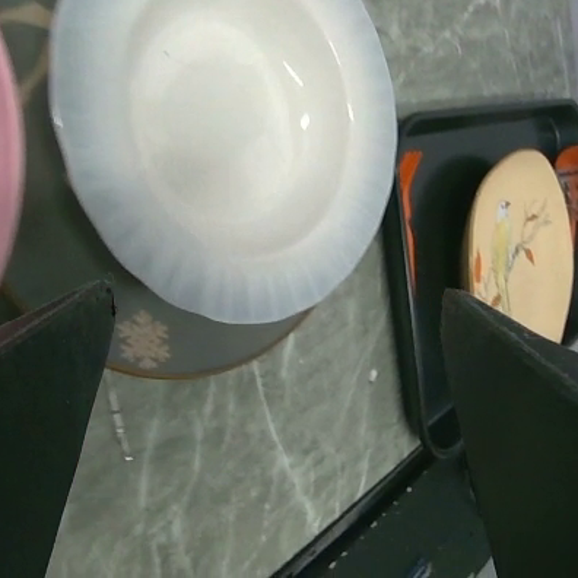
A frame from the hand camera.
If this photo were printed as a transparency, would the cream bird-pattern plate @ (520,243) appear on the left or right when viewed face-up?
right
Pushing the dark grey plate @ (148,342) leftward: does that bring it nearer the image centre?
no
